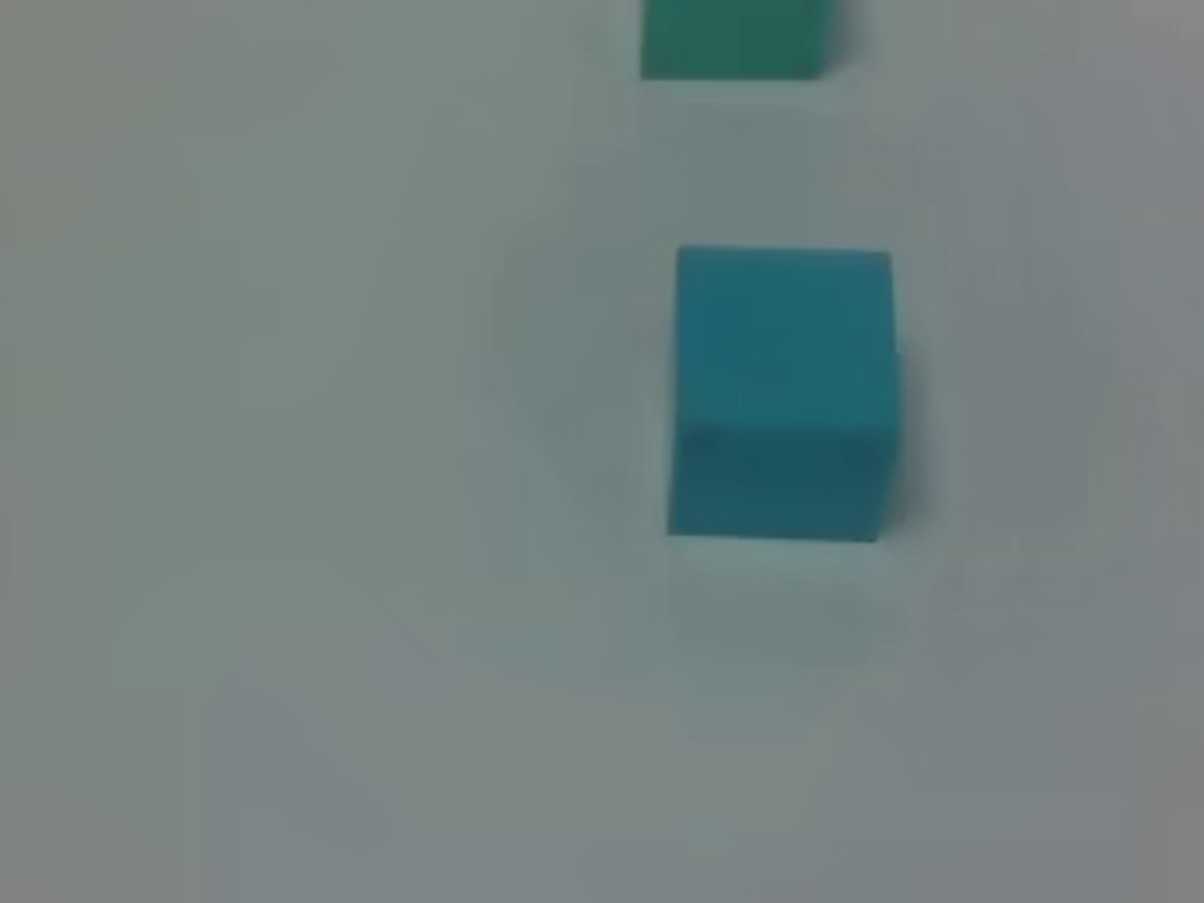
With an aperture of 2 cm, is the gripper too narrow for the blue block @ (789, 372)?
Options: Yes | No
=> Yes
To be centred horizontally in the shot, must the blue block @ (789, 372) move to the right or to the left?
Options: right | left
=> left
